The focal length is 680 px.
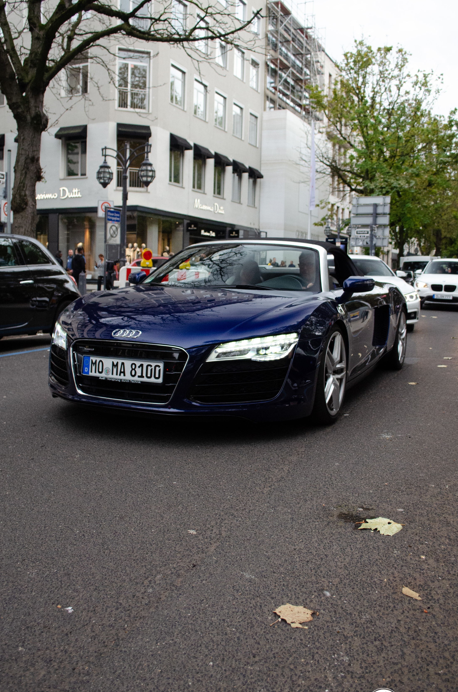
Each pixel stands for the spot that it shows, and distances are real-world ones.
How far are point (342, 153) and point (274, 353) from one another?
37359 millimetres

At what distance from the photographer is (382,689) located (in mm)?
1915

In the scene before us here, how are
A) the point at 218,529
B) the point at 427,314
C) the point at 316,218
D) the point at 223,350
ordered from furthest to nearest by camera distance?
1. the point at 316,218
2. the point at 427,314
3. the point at 223,350
4. the point at 218,529

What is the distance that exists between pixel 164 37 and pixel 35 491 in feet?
44.5

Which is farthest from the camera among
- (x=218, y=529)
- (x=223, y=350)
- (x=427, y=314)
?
(x=427, y=314)

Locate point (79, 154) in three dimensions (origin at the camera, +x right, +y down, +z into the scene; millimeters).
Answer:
(-6983, -8940, 31396)

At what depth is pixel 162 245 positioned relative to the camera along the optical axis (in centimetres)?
3332

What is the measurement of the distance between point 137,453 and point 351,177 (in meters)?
35.9

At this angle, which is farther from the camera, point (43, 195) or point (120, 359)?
point (43, 195)

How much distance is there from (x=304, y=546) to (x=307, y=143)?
4425 centimetres

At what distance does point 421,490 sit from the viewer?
362 centimetres

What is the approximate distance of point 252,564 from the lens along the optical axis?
105 inches

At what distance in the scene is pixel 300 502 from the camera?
11.1ft

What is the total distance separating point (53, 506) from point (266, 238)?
3198mm

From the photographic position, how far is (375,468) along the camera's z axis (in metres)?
3.98

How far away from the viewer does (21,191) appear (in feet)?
45.9

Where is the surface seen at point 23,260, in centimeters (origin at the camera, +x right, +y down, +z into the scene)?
(-279, -117, 915)

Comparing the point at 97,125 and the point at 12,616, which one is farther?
the point at 97,125

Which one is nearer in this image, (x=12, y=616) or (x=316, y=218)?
(x=12, y=616)

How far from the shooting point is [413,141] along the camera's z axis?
113 feet

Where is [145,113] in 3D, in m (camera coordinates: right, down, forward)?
(-3.80, -10.61, 30.55)

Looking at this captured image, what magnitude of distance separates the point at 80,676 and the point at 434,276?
20254 millimetres

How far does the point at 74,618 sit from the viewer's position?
7.40 ft
